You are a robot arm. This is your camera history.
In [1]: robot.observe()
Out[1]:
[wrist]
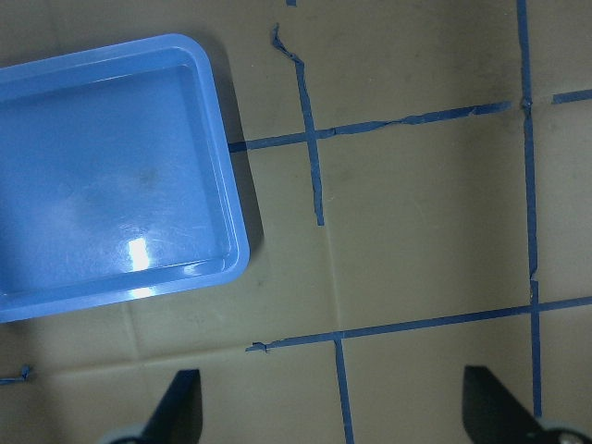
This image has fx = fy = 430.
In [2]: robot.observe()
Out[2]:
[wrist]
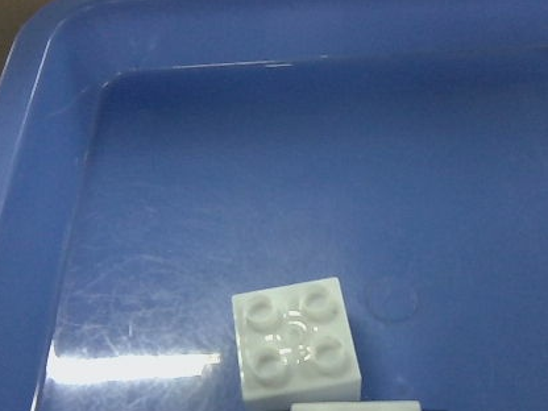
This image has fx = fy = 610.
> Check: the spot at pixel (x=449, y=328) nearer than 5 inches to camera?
no
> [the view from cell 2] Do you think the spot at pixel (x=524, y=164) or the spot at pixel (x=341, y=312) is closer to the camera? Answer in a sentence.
I'd say the spot at pixel (x=341, y=312).
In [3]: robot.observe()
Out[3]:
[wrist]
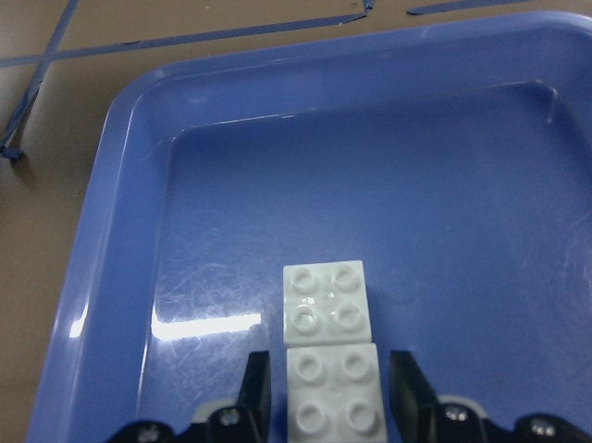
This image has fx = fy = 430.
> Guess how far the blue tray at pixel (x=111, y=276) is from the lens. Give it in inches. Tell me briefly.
Close to 7.2 inches.
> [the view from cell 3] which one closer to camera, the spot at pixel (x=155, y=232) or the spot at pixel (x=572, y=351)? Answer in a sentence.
The spot at pixel (x=572, y=351) is nearer the lens.
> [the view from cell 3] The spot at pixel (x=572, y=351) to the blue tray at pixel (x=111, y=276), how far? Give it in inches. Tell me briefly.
Looks like 7.3 inches.
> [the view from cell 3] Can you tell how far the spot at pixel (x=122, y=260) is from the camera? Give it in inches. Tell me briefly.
Roughly 7.5 inches.
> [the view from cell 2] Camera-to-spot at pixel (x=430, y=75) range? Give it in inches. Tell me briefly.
About 10.0 inches from the camera.
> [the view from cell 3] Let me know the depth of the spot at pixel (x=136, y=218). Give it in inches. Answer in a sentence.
I'd say 8.2 inches.
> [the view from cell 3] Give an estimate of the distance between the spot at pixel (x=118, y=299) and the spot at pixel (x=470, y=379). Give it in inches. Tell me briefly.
approx 5.7 inches
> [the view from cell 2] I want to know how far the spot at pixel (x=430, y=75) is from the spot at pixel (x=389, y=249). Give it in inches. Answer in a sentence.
That's roughly 3.5 inches.
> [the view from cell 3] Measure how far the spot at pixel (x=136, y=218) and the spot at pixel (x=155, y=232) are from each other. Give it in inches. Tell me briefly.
About 0.5 inches, straight-line.
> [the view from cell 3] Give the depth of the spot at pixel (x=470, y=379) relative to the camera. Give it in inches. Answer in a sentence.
I'd estimate 6.3 inches.
